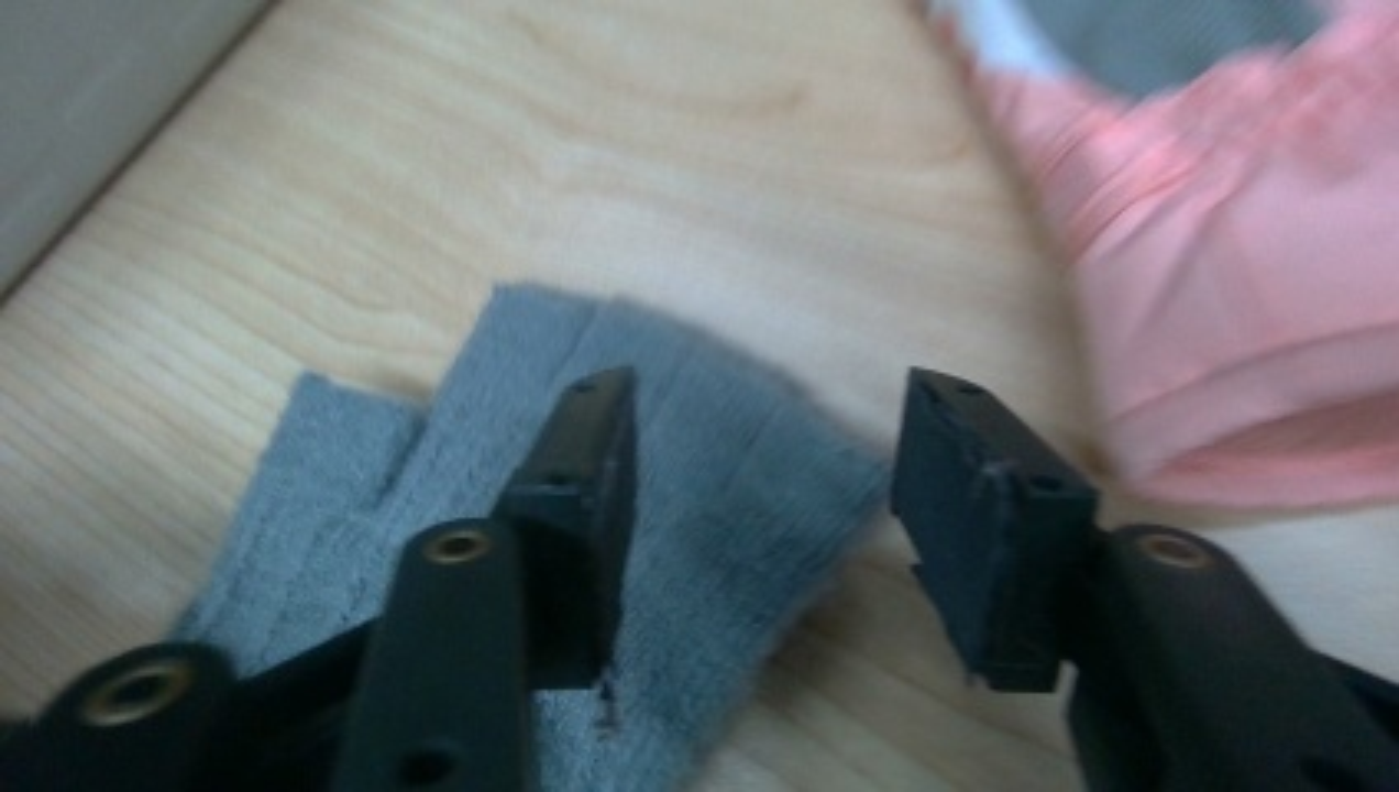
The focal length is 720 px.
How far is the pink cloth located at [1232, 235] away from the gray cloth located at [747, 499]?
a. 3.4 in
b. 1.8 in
a. 3.4 in
